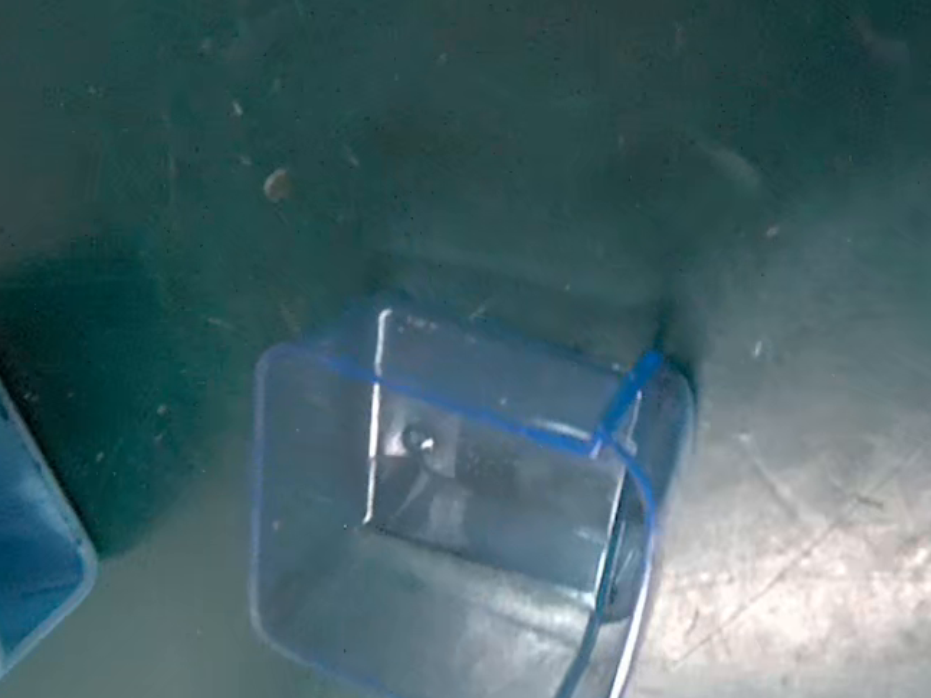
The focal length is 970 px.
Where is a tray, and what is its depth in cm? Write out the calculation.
Position in the image: (458, 541)
Edges: (251, 480), (656, 579)
Apparent size = sqrt((656 - 251)^2 + (579 - 480)^2) = 417 px
Real size ≈ 7.6 cm
Depth = focal length * real size / apparent size = 970 * 7.6 / 417 = 17.7 cm
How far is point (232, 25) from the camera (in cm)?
14.8
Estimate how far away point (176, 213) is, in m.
0.16
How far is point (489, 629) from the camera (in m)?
0.18
